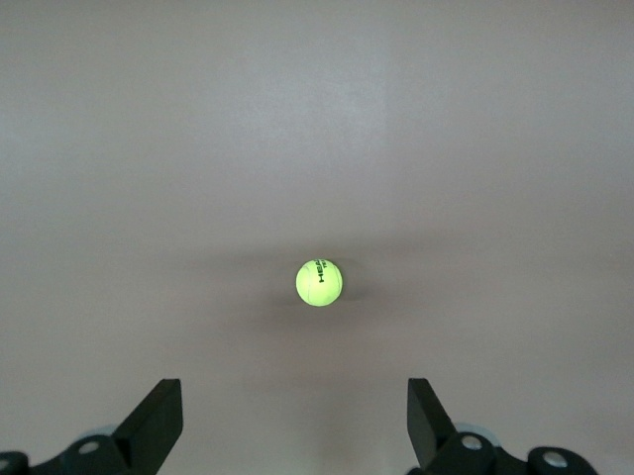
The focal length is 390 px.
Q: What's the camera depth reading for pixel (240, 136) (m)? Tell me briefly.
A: About 0.551 m.
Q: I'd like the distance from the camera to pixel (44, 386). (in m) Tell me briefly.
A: About 0.625 m.
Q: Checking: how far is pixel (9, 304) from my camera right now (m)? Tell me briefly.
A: Roughly 0.598 m from the viewpoint.
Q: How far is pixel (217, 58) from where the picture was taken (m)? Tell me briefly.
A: The depth is 0.529 m.
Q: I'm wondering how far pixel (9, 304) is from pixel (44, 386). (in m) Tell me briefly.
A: 0.146 m
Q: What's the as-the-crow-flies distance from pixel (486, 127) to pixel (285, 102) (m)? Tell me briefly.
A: That's roughly 0.288 m.
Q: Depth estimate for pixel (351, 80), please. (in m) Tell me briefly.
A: Roughly 0.535 m.
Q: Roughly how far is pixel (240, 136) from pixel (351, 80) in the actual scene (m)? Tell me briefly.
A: About 0.175 m apart.
